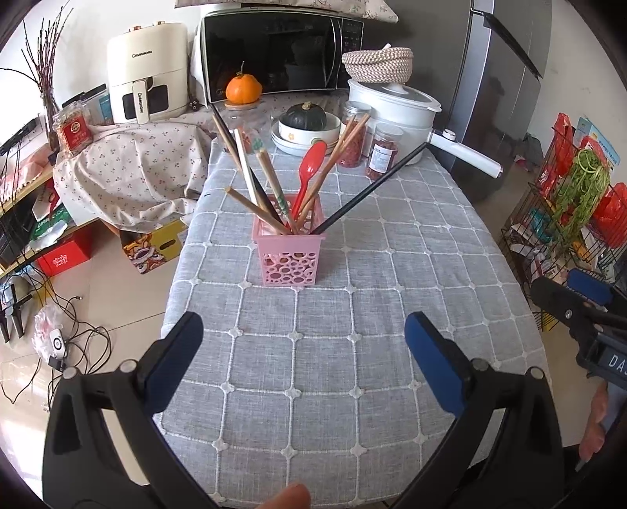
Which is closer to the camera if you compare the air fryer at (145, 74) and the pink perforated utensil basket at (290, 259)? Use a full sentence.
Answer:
From the camera's viewpoint, the closer of the air fryer at (145, 74) and the pink perforated utensil basket at (290, 259) is the pink perforated utensil basket.
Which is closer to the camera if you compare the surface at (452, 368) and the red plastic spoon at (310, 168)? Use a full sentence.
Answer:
From the camera's viewpoint, the closer of the surface at (452, 368) and the red plastic spoon at (310, 168) is the surface at (452, 368).
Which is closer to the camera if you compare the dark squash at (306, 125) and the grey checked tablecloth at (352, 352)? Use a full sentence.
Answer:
From the camera's viewpoint, the closer of the dark squash at (306, 125) and the grey checked tablecloth at (352, 352) is the grey checked tablecloth.
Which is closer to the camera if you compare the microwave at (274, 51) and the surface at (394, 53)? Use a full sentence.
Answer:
From the camera's viewpoint, the closer of the microwave at (274, 51) and the surface at (394, 53) is the surface at (394, 53).
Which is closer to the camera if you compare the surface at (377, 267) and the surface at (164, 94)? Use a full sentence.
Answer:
From the camera's viewpoint, the closer of the surface at (377, 267) and the surface at (164, 94) is the surface at (377, 267).
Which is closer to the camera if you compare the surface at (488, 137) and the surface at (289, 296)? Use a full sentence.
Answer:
From the camera's viewpoint, the closer of the surface at (488, 137) and the surface at (289, 296) is the surface at (289, 296).
